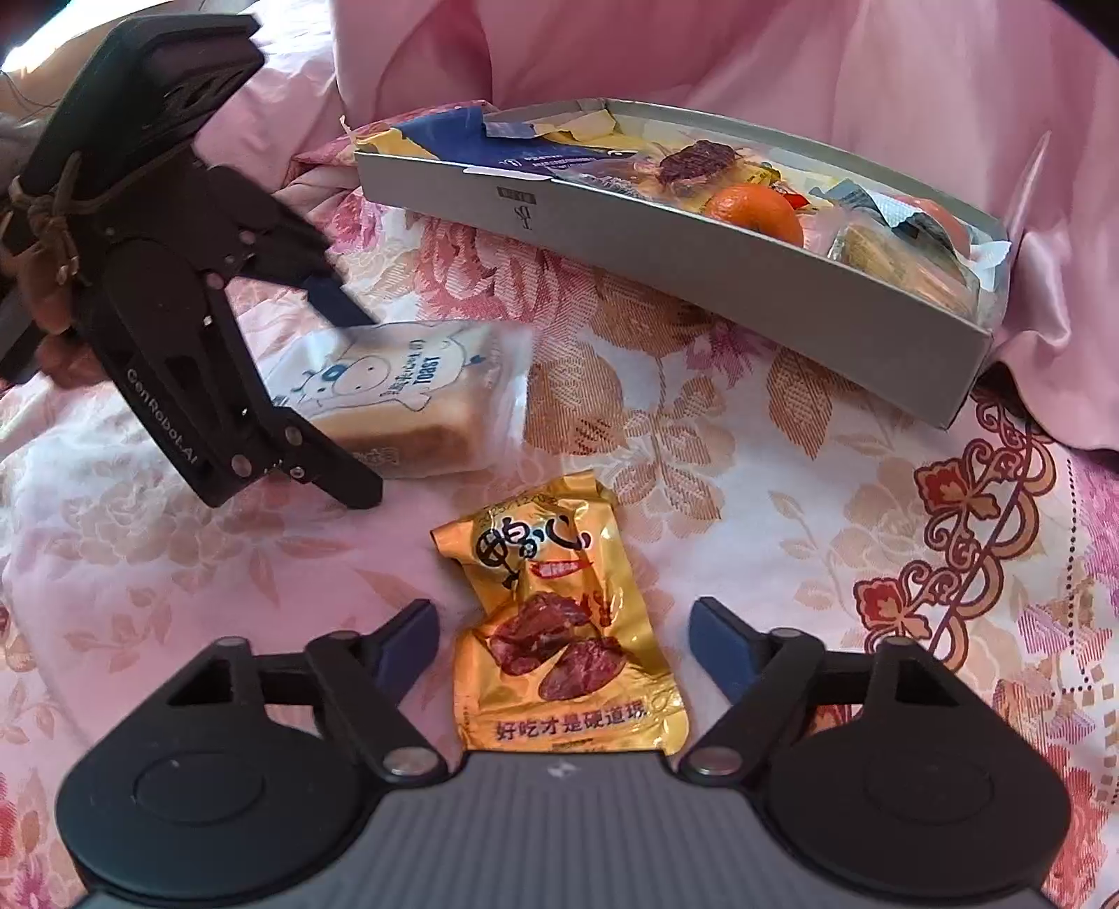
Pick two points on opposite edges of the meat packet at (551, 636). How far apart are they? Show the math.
Actual size: about 6.0 cm
Edge pixels: (454, 670), (645, 605)
Size in pixels = sqrt((645 - 454)^2 + (670 - 605)^2) = 202 px
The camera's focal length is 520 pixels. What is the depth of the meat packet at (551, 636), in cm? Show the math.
Depth = focal length * actual size / size in pixels = 520 * 6.0 / 202 = 15.4 cm
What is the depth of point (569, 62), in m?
0.367
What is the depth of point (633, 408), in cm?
21.6
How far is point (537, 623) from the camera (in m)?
0.150
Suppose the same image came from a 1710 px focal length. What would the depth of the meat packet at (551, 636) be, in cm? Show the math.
Depth = focal length * actual size / size in pixels = 1710 * 6.0 / 202 = 50.8 cm
